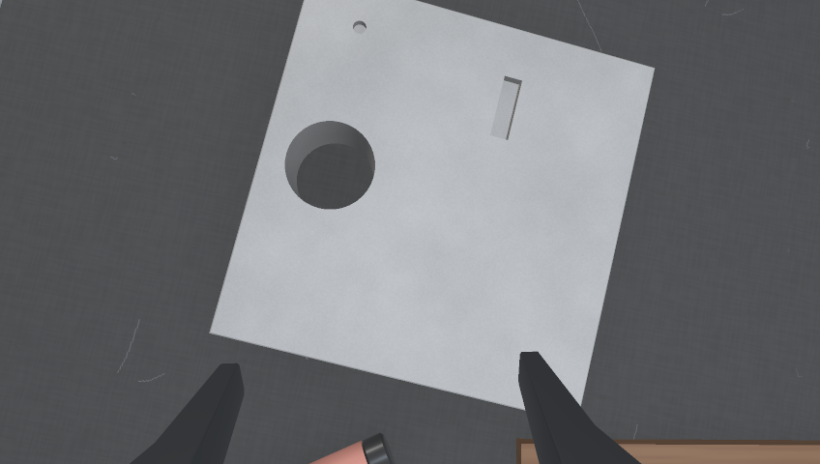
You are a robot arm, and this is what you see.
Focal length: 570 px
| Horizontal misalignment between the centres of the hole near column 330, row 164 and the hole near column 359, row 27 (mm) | 57 mm |
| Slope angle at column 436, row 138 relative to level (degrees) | 0° |
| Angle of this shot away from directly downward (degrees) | 6° |
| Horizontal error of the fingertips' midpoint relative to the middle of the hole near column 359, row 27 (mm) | 130 mm |
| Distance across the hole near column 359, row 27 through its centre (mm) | 5 mm |
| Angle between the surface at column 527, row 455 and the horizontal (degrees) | 0° |
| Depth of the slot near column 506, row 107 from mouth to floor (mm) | 5 mm |
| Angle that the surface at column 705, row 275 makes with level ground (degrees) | 0° |
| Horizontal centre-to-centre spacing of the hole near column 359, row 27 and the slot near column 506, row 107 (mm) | 67 mm |
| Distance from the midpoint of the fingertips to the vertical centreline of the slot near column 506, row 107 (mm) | 111 mm |
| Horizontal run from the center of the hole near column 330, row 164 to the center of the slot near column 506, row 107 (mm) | 74 mm |
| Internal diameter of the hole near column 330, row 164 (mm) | 35 mm |
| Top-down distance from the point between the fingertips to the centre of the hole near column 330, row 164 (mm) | 77 mm |
